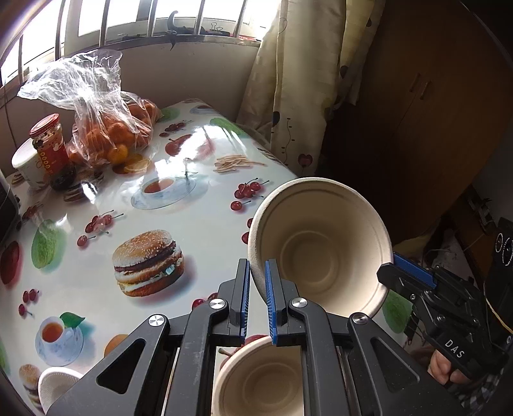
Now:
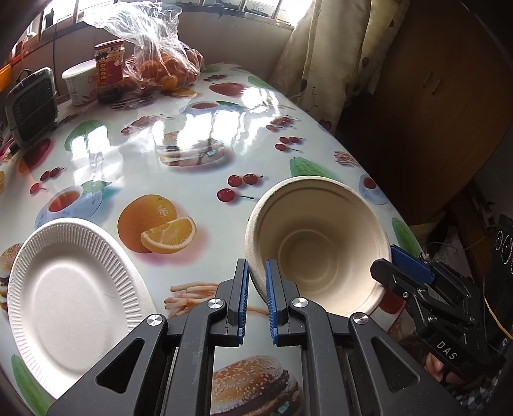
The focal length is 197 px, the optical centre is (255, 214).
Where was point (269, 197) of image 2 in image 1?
[227, 371]
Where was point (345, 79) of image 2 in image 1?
[324, 104]
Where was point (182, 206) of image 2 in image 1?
hidden
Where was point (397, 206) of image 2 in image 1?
[390, 222]
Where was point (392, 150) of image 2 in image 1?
[381, 164]
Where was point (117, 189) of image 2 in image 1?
[92, 326]
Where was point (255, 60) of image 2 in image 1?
[220, 89]
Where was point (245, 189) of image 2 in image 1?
hidden
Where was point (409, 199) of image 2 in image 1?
[402, 214]
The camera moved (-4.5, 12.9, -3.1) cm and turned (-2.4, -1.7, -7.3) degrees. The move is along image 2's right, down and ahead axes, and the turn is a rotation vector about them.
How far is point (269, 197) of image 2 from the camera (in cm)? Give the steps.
Match in image 1: (227, 371)
Lens distortion: too large to triangulate
Estimated depth ≈ 15.5 cm
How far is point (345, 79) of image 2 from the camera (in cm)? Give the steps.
Match in image 1: (324, 104)
Lens distortion: too large to triangulate
Estimated depth ≈ 44.9 cm
